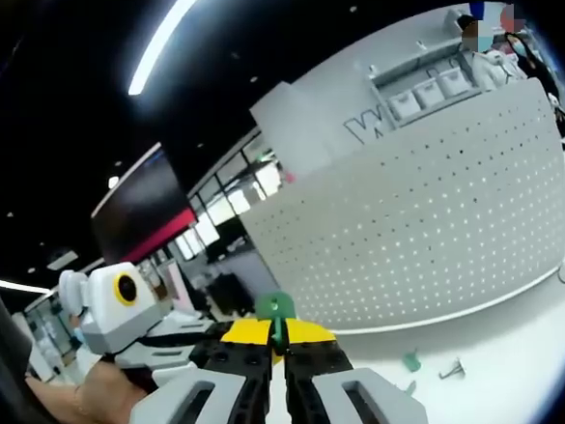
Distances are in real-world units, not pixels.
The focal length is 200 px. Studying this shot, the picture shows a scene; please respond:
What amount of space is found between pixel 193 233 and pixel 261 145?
291.7 centimetres

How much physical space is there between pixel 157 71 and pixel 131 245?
6.030 feet

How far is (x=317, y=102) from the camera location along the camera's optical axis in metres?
2.562

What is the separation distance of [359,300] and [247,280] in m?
2.313

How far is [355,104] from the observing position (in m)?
2.321

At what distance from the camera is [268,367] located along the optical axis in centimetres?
5.8

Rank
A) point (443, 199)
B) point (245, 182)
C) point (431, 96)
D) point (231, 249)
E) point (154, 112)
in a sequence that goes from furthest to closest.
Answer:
point (245, 182), point (231, 249), point (154, 112), point (431, 96), point (443, 199)

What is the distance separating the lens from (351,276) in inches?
14.31

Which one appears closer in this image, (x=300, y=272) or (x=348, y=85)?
(x=300, y=272)

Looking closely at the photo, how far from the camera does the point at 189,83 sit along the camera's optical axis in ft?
6.089

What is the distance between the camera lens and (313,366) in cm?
5.8

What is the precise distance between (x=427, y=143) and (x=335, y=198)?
0.576 ft

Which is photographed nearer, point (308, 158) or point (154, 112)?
point (154, 112)

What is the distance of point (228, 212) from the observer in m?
4.789

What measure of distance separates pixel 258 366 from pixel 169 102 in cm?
271.0

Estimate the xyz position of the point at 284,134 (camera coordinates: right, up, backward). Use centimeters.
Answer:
(3.1, 110.5, -278.1)

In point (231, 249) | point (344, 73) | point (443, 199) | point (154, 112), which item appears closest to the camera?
point (443, 199)

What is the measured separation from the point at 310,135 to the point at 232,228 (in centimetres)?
174.2

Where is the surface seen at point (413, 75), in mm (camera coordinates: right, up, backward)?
(1599, 1693, -1692)

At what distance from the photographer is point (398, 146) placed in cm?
25.1

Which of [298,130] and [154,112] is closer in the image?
[154,112]

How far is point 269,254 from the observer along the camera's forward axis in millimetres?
453

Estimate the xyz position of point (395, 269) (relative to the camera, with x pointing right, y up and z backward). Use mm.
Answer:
(200, -99, -311)
